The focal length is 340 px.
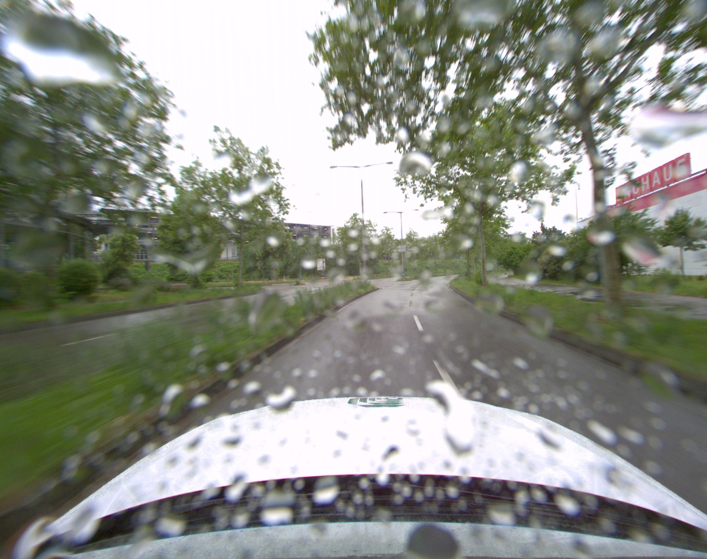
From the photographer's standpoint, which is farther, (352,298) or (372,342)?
(352,298)

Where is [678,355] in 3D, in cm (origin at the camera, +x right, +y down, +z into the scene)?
(490, 113, 485)

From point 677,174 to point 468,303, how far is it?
3275 cm

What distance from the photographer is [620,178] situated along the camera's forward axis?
38.1 ft

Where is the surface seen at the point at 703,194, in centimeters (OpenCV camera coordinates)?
(3095, -742, 2790)

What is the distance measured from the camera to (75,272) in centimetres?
1858

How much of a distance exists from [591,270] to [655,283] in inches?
170

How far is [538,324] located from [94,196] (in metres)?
17.1

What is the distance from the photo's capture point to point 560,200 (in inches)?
818

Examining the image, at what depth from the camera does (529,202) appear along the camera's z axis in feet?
62.9

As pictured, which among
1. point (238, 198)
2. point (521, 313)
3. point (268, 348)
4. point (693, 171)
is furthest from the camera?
point (693, 171)

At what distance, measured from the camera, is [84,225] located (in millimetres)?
25839

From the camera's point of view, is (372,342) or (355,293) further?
(355,293)

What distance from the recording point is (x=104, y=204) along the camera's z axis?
1559cm

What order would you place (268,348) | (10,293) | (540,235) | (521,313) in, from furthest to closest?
(540,235)
(10,293)
(521,313)
(268,348)

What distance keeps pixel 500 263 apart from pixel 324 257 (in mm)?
32675

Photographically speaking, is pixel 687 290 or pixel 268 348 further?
pixel 687 290

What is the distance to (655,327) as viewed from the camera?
19.9 feet

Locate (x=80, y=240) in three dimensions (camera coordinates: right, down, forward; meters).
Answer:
(-20.15, -2.83, 26.02)

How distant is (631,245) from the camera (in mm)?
17995

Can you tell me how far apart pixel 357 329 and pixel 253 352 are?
12.0 ft

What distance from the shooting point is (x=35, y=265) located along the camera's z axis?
18475mm

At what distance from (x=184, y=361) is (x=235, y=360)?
0.96 m
